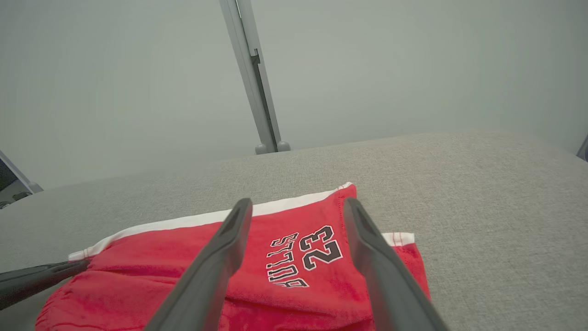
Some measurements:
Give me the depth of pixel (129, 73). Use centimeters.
About 62.2 centimetres.
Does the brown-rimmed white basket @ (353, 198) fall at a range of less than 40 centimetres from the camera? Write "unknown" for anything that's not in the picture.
unknown
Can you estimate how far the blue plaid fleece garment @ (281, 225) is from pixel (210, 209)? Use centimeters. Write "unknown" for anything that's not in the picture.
unknown
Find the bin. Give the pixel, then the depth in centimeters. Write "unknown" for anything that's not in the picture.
unknown
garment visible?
Yes.
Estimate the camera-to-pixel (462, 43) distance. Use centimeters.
About 53.0 centimetres.
